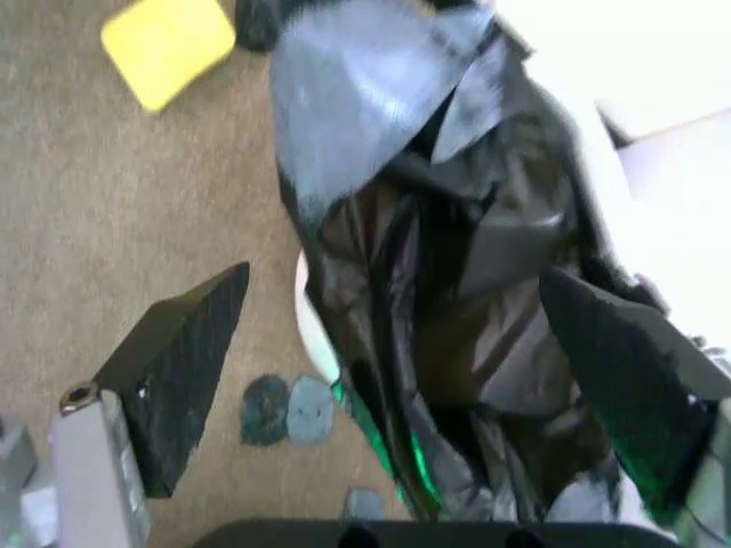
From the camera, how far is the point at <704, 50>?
51.4 cm

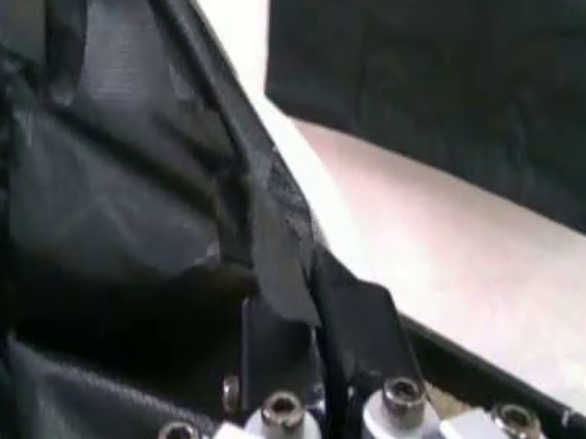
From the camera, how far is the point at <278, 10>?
44.9 cm

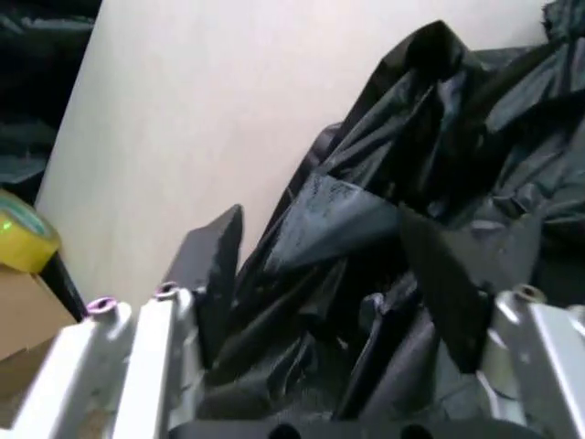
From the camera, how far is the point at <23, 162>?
53.4 cm

